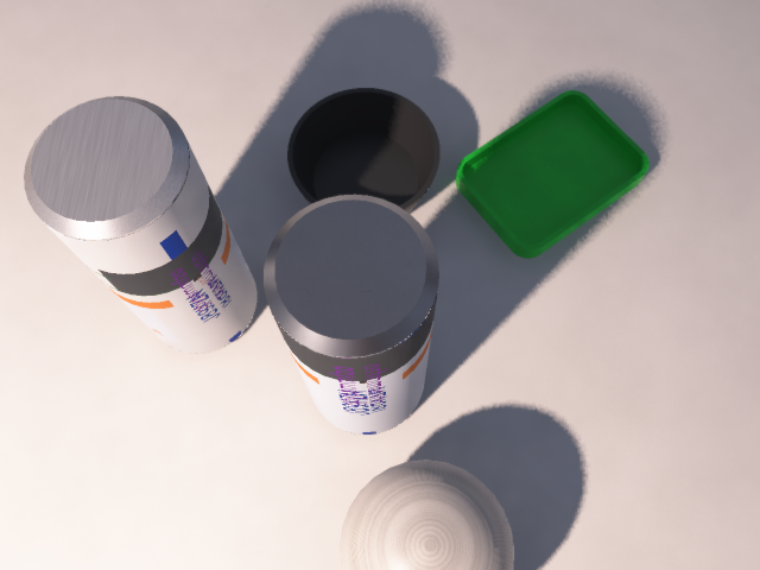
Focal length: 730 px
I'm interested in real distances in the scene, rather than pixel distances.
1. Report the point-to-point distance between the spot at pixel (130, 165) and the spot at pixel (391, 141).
Around 7.0 inches.
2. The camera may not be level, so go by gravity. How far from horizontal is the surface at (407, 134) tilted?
Around 73°.
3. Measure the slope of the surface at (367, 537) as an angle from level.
Around 41°.
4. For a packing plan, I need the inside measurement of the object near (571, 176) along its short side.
Around 2.2 inches.
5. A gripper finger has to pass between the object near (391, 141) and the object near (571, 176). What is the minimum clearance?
Around 0.5 inches.
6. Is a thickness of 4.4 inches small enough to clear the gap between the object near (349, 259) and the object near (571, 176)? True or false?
False.
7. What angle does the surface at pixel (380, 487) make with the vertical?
Around 33°.
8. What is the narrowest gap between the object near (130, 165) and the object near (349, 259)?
Around 1.4 inches.
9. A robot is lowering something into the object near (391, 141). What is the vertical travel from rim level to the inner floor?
Around 1.0 inches.
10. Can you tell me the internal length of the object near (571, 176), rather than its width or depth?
Around 3.1 inches.
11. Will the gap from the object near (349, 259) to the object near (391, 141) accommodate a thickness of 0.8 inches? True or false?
True.
